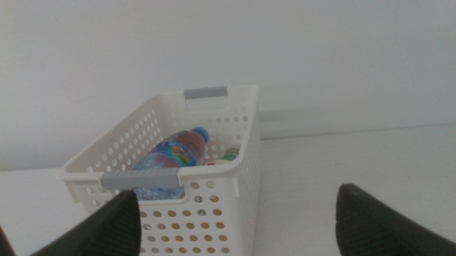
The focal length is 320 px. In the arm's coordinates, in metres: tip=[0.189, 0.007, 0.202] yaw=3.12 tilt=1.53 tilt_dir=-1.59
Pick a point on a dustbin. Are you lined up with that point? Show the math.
Dustbin: at (214, 206)
Spot straight below the gripper: below the image
Offset right in the image ≈ -0.026 m
Offset up in the image ≈ 0.140 m
Image right, in the arm's axes = (cos(yaw), sin(yaw)) = (cos(3.12), sin(3.12)) = (-1.000, 0.022)
Image up, in the arm's axes = (-sin(yaw), cos(yaw)) = (-0.022, -1.000)
Move = offset right × image right + offset up × image up = -0.026 × (-1.000, 0.022) + 0.140 × (-0.022, -1.000) = (0.023, -0.141) m
Goal = tip + move = (0.189, 0.007) + (0.023, -0.141) = (0.212, -0.134) m
Distance to move = √(0.023² + (-0.141)²) = 0.143 m
Lined up (within 0.02 m)? 0.143 ≥ 0.02, so no
